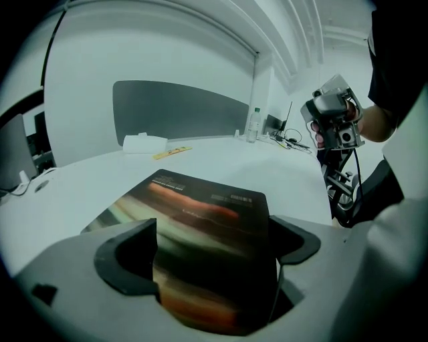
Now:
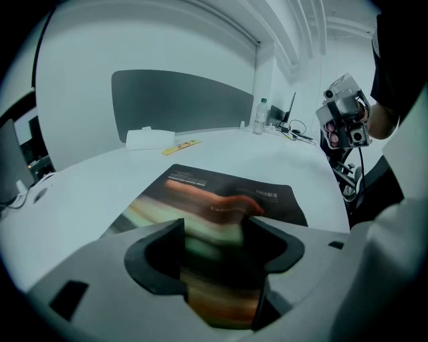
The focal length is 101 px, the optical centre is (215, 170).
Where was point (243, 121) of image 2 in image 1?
[237, 130]
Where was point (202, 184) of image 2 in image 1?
[180, 188]
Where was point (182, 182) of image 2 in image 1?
[163, 185]
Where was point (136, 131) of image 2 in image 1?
[133, 137]
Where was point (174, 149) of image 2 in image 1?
[165, 155]
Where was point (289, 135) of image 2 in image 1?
[283, 144]
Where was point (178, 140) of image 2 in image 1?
[170, 146]
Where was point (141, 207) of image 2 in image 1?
[125, 205]
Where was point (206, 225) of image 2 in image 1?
[175, 224]
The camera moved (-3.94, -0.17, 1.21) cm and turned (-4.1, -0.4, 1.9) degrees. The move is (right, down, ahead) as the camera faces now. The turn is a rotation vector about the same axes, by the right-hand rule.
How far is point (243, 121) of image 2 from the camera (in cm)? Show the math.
Same point in image 1: (237, 130)
Lens distortion: small
With the camera's turn undone = (237, 130) rotated by (4.1, 0.4, -1.9) degrees = (237, 121)
Disparity in x = 237 − 243 = -6 px, too small to triangulate
Depth ≈ 67.4 cm
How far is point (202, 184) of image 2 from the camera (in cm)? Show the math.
Same point in image 1: (180, 188)
Lens distortion: small
With the camera's turn undone = (180, 188) rotated by (4.1, 0.4, -1.9) degrees = (182, 182)
Disparity in x = 182 − 202 = -20 px
Pixels from centre = 182 − 215 = -33 px
Depth = (focal length × move right − pixels from centre × move ahead) ÷ disparity = (101 × (-3.94) − (-33) × 1.21) ÷ (-20) = (-397.94 − (-39.93)) ÷ (-20) = -358.01 ÷ (-20) = 17.9 cm
